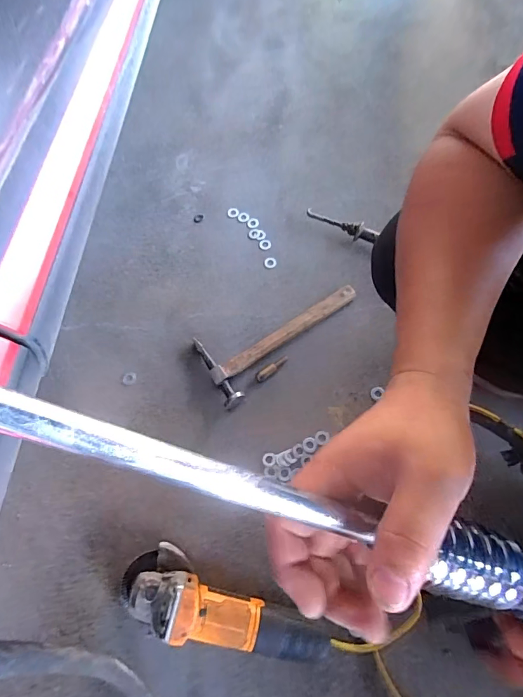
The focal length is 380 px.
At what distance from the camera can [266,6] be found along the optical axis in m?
1.084

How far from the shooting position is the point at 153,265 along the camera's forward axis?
765 millimetres

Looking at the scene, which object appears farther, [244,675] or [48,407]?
[244,675]

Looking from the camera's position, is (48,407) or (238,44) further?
(238,44)

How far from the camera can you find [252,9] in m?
1.051

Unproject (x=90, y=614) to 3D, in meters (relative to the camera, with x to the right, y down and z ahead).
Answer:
(-0.253, 0.394, 0.568)

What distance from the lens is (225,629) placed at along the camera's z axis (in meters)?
0.491

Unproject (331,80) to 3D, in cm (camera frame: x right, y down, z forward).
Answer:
(17.0, -64.7, 92.9)

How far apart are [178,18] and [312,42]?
1.176ft

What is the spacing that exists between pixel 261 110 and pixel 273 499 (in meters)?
0.957

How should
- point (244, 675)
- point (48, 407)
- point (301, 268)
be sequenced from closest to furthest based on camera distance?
point (48, 407) < point (244, 675) < point (301, 268)

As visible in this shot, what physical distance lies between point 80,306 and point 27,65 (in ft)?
1.785

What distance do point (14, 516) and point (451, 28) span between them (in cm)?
143.8

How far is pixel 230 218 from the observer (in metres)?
0.796

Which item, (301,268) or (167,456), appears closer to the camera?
(167,456)

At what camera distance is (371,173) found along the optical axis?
83.4 centimetres

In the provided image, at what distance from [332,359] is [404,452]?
0.487 meters

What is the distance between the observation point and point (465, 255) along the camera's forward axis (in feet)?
0.925

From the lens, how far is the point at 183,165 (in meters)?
0.849

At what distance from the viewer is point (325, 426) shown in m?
0.644

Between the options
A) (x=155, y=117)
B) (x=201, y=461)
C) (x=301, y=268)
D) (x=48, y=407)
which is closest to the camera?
(x=48, y=407)

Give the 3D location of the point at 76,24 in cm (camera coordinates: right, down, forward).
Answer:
(-15.2, -26.6, 31.6)

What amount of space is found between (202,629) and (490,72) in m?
1.284
